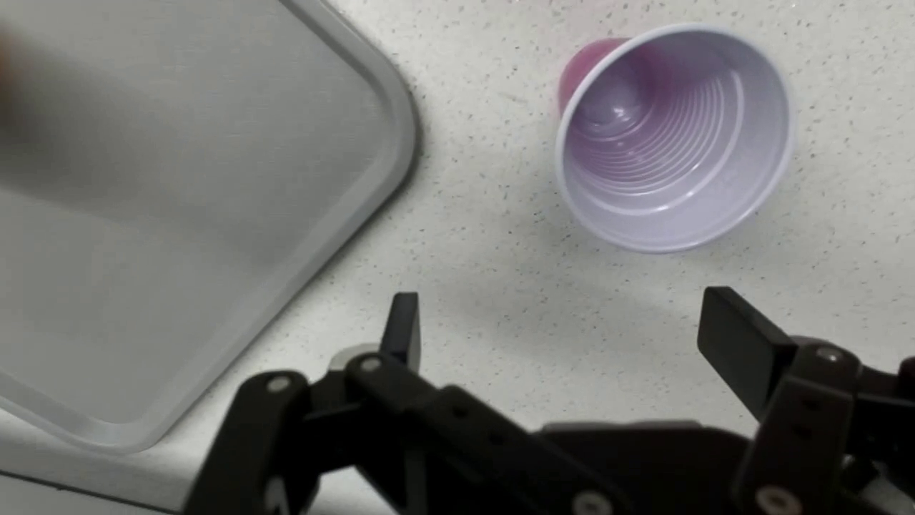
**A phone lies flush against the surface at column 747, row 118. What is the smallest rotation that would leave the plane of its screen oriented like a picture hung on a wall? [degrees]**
Around 12 deg

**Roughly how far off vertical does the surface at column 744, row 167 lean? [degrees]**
Around 11 deg

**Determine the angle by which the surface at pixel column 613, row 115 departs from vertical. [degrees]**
Around 87 deg

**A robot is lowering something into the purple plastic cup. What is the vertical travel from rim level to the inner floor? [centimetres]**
Around 12 cm

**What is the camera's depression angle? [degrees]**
Around 62 deg

